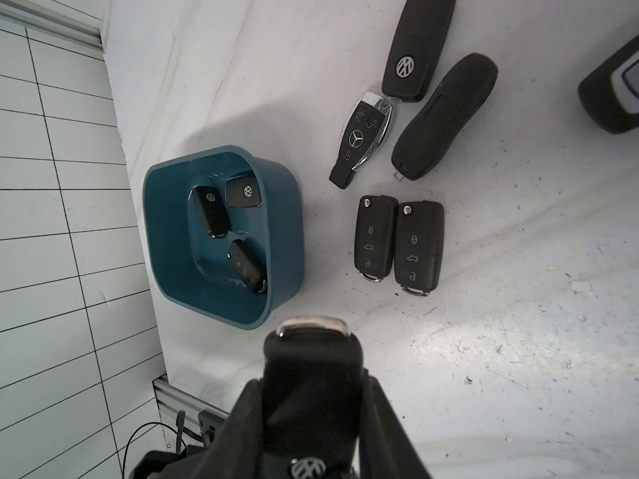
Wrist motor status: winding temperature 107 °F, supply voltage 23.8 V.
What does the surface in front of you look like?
It is a pale, whitish surface with faint streaks and some specks and scuffs.
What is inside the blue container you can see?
Three black car keys
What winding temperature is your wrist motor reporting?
107 °F
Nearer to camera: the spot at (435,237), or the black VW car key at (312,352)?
black VW car key at (312,352)
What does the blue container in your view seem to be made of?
It seems to be made of smooth plastic.
